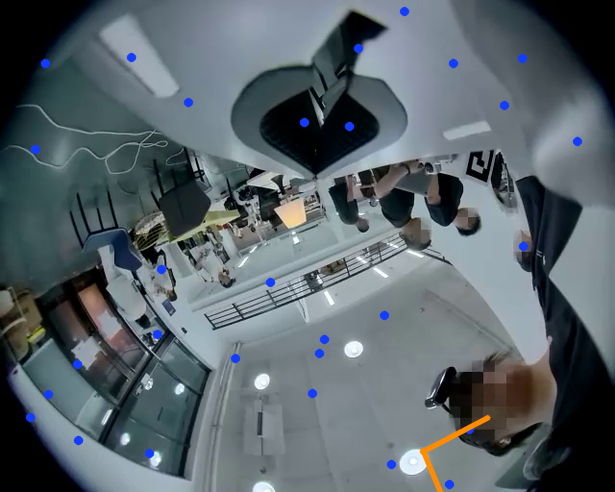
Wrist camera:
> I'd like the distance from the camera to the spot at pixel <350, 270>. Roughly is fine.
Somewhere near 4.6 meters.
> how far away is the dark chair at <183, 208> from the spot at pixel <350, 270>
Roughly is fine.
The distance is about 4.5 meters.
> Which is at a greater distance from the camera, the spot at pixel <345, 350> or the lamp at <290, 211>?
The spot at pixel <345, 350> is further away.
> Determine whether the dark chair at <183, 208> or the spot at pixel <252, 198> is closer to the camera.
That's the dark chair at <183, 208>.
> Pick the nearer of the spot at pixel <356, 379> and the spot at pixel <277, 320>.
The spot at pixel <356, 379> is in front.
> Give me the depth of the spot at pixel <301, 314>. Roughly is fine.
Depth: 4.9 meters.
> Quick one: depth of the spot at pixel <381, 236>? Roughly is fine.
4.3 meters, roughly.
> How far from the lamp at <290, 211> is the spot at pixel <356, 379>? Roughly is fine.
That's roughly 5.0 meters.
